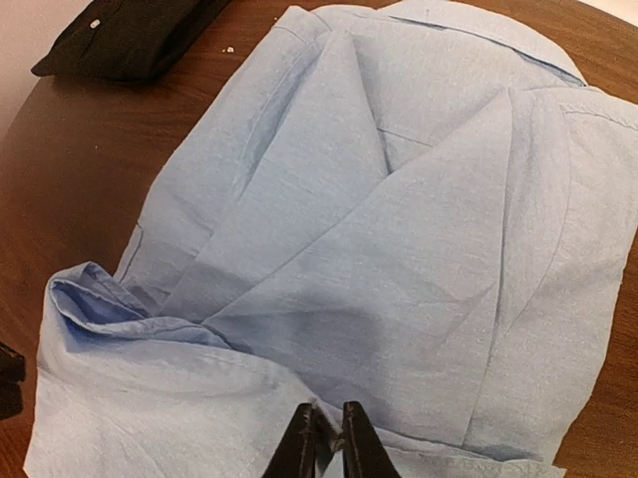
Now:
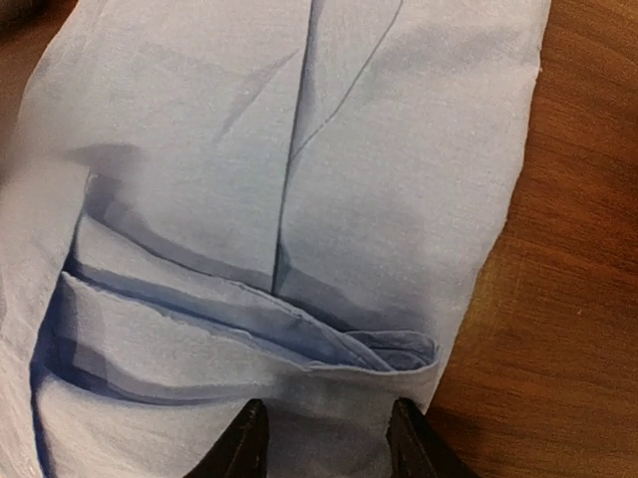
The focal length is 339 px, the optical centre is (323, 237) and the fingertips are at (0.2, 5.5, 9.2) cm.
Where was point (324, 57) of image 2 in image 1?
[507, 286]
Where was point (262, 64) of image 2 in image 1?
[472, 292]
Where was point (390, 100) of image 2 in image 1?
[540, 318]
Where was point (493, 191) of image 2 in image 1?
[589, 380]
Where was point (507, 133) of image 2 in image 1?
[600, 340]
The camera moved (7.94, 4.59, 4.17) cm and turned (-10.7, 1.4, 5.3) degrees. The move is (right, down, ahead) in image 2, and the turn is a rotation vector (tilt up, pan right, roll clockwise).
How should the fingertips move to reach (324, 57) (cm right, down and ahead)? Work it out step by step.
In image 1: (507, 286)
Lens distortion: too large to triangulate
Depth: about 9.5 cm
Right of the camera: about 0.0 cm
Down from the camera: about -5.6 cm
Offset = (right, down, depth) - fingertips = (0.0, -5.6, 9.5) - (0.2, 5.5, 9.2) = (-0.2, -11.1, 0.3) cm
Between the fingers? no
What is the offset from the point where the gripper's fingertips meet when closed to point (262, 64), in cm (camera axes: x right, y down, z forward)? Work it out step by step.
In image 1: (472, 292)
Lens distortion: too large to triangulate
Depth: about 9.6 cm
Right of the camera: about -1.9 cm
Down from the camera: about -5.5 cm
Offset = (right, down, depth) - fingertips = (-1.9, -5.5, 9.6) - (0.2, 5.5, 9.2) = (-2.1, -11.0, 0.4) cm
Between the fingers? no
